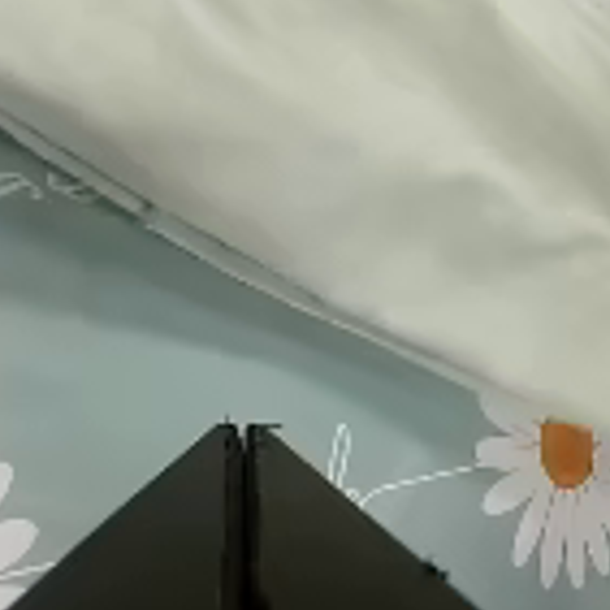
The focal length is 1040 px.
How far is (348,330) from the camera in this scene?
0.390 m

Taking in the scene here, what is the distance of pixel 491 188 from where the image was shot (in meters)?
0.437

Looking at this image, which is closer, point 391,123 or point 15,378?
point 15,378

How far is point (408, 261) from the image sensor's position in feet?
1.341

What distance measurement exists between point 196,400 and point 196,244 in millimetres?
53

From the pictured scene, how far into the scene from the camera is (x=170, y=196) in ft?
1.136

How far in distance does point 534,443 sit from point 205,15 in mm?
227

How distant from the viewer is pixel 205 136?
0.356 meters

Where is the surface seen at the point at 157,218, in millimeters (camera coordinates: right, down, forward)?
(-49, -29, 342)

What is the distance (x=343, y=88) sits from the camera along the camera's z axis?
1.307ft

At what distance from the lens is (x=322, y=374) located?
380 millimetres

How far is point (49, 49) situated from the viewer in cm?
32.3

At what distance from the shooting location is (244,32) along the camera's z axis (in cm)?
37.2

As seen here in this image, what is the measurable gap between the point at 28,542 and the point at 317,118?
0.185 m

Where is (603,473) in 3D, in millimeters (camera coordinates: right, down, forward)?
(135, 77, 478)

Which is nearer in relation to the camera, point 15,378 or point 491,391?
point 15,378

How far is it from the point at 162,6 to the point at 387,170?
0.355 feet

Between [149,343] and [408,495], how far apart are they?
0.127m

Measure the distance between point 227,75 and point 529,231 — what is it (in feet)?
0.514

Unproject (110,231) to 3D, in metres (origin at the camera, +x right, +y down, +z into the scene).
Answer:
(-0.062, -0.024, 0.330)
